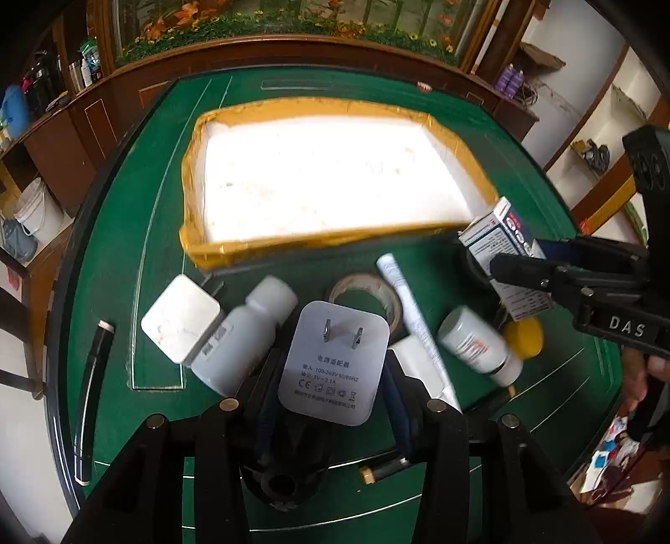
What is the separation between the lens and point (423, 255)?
0.222 m

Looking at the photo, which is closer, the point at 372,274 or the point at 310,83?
the point at 372,274

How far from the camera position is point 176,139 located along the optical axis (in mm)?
253

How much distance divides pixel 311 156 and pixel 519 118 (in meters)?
1.581

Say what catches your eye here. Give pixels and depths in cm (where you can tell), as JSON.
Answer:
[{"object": "black pen", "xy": [94, 368]}, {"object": "tape roll", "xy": [367, 288], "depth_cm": 18.8}, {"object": "grey power adapter", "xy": [335, 359], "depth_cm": 9.5}, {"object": "white marker", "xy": [411, 314], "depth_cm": 17.9}, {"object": "white charger", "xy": [181, 318], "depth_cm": 14.0}]

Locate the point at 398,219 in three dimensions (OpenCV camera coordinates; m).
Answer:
(0.064, -0.064, 0.228)

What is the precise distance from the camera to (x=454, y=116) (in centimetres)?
41.2

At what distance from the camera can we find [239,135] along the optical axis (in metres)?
0.236

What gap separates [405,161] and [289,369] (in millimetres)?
267

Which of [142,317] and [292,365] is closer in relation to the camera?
[292,365]

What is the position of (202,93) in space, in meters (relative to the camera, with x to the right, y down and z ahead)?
(-0.227, -0.345, 0.317)

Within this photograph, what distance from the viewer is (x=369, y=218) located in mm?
222

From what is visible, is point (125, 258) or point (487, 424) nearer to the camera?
point (487, 424)

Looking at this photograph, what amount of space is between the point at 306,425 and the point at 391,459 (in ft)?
0.208

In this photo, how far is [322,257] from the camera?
0.656 ft

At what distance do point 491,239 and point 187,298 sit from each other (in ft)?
0.629

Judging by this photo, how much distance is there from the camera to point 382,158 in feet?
0.851

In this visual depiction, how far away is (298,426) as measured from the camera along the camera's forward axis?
0.128 meters
